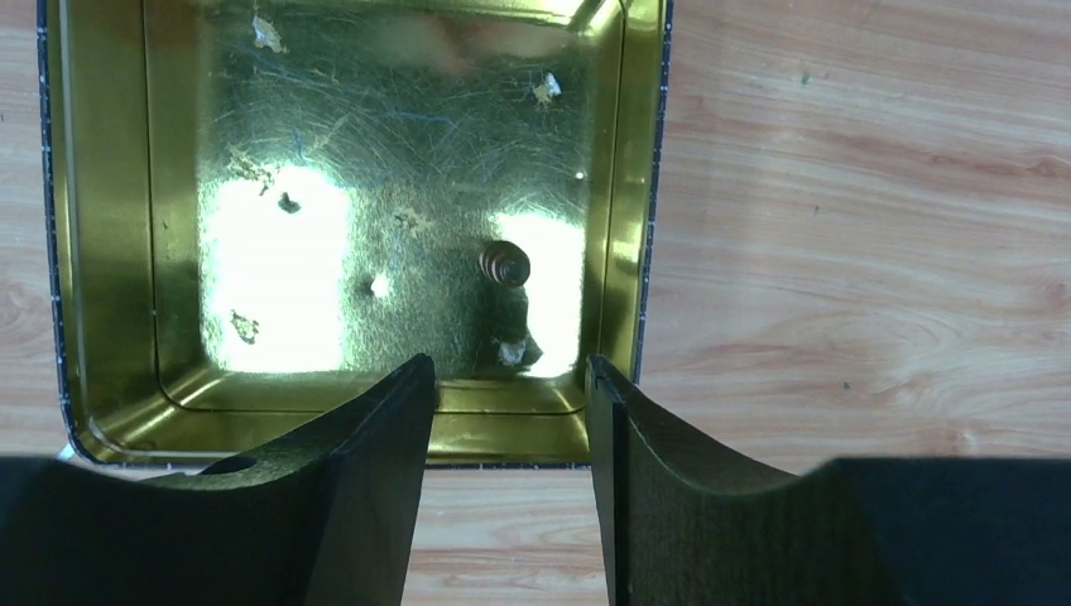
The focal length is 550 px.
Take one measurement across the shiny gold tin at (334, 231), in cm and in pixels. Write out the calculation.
Physical span ≈ 18.1 cm
Edges: (56, 231), (647, 231)
Apparent span = 647 - 56 = 591 px
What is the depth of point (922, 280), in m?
0.243
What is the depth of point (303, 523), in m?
0.064
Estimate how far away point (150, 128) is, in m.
0.189
